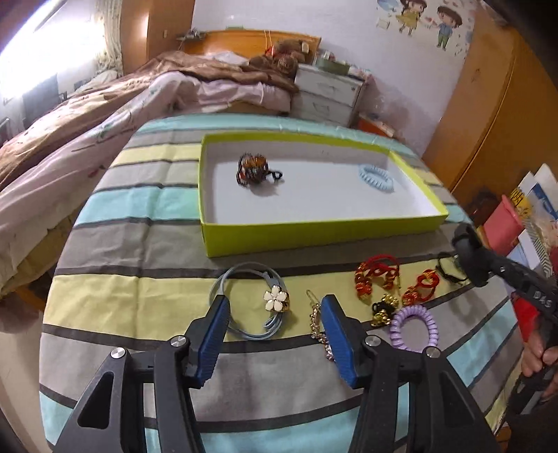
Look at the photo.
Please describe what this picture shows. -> The picture shows a white box with a lime-green rim on a striped cloth, with a brown hair clip and a light blue coil inside it, several hair accessories and cords lying in front of it, black gripper fingers with blue tips in the foreground, and a bed in the background.
Report the depth value at the spot @ (314,319). [m] -> About 0.137m.
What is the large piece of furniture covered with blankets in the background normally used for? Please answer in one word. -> Sleeping
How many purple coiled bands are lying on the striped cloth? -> One purple coiled band
